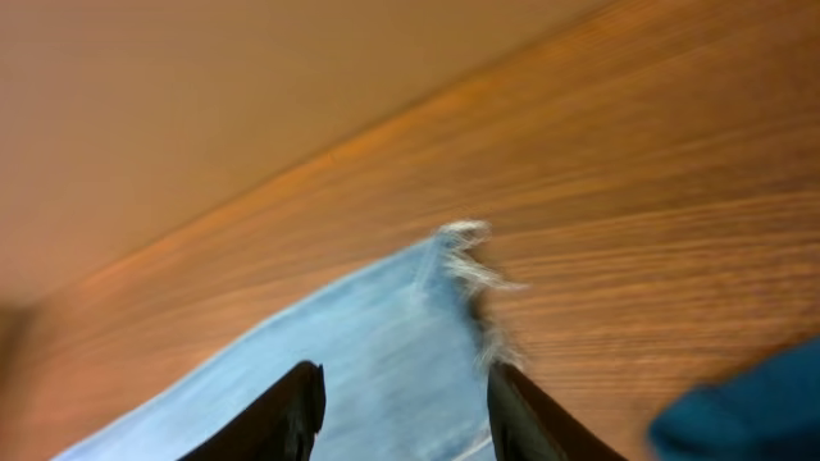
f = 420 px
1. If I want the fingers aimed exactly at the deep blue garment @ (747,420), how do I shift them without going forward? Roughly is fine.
10 cm right and 3 cm down
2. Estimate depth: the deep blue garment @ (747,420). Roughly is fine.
12 cm
